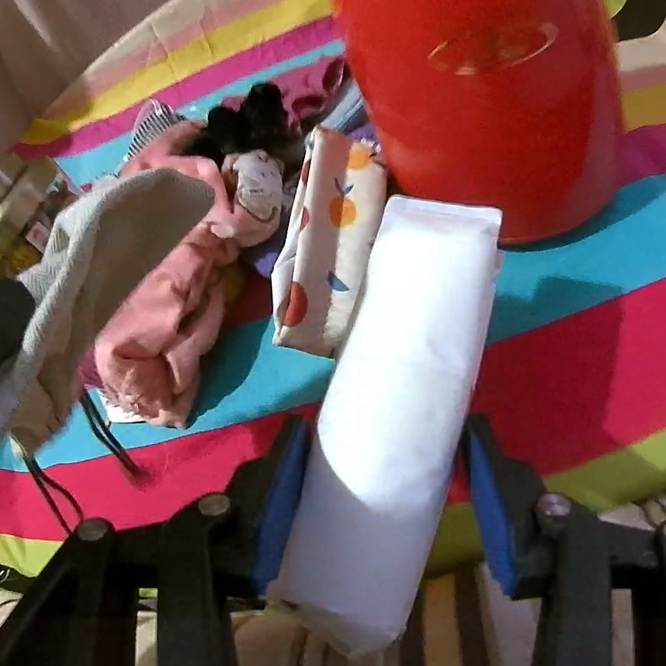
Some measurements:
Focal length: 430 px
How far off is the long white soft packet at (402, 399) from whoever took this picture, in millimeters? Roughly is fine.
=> 103 mm
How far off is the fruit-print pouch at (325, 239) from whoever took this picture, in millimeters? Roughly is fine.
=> 207 mm
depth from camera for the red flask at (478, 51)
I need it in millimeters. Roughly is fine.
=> 133 mm
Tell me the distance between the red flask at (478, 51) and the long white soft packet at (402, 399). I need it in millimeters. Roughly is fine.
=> 123 mm
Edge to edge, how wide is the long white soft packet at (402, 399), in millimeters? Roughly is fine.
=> 37 mm
